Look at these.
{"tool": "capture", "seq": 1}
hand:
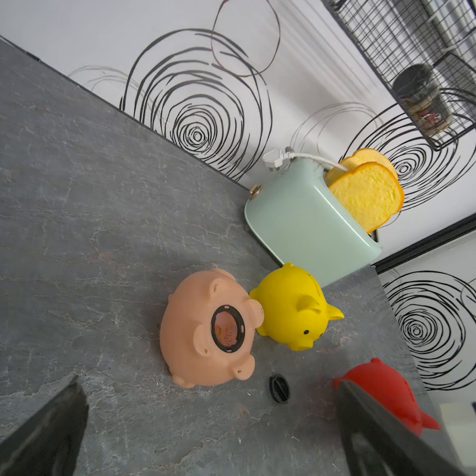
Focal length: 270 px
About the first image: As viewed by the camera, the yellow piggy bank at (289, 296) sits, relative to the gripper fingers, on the right.
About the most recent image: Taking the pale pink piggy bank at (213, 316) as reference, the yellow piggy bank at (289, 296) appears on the right side in the photo.
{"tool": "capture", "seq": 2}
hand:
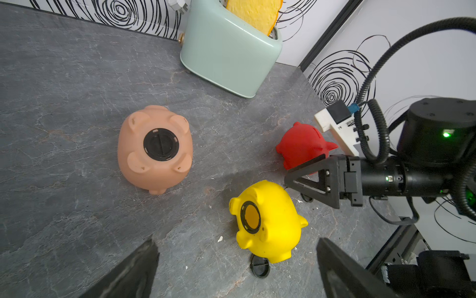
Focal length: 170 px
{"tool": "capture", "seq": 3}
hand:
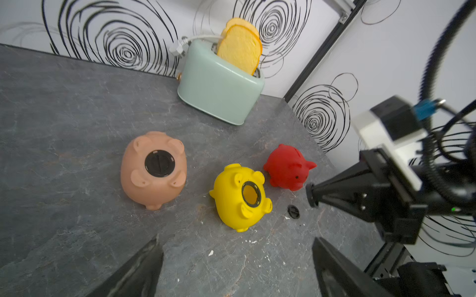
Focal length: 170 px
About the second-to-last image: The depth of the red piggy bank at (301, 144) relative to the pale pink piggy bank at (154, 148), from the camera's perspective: farther.
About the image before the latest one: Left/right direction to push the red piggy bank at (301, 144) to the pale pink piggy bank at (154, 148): left.
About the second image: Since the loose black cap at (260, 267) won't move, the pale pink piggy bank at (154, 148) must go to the right in the image to meet it.
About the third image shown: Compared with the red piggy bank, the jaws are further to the left in the image.
